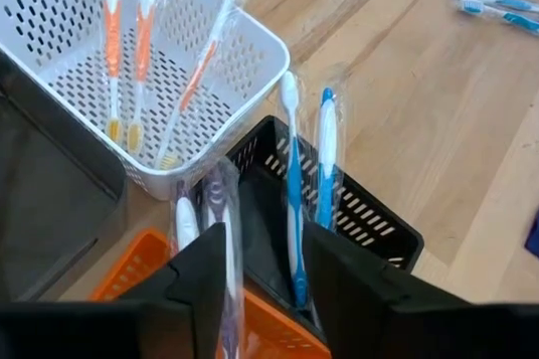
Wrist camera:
The TCP must translate sideways to align with the white basket located at (30, 47), by 18.2 centimeters left.
Along where the gripper points, the separation between its tips and the white basket located at (30, 47) is 19.8 centimeters.
To line up with the orange basket located at (125, 262), the gripper must shift left.
For alignment with the wrapped white-and-purple toothbrush located at (221, 212), the direction of travel is left.
For the fingertips to be even with the black basket located at (381, 223), the arm must advance 13.0 centimeters.
In the gripper's frame, the orange basket located at (125, 262)'s up/down displacement from the approach line is 6.6 centimeters down.
